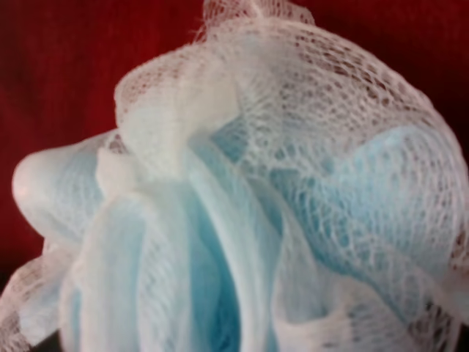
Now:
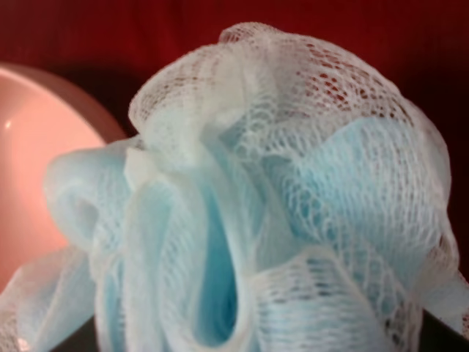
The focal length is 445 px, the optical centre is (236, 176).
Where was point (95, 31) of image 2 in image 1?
out of view
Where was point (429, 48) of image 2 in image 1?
out of view
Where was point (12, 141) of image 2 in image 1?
out of view
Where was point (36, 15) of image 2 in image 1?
out of view
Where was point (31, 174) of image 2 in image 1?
out of view
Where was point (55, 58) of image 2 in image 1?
out of view
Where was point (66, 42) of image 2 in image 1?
out of view
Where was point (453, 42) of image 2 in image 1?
out of view
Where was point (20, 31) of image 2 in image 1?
out of view
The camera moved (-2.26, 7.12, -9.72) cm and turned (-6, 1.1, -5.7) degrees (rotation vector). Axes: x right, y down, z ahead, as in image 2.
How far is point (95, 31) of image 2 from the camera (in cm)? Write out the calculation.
In image 1: out of view, so can't triangulate
Depth ≈ 26.1 cm
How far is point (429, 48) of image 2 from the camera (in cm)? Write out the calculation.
In image 1: out of view, so can't triangulate
Depth ≈ 24.5 cm
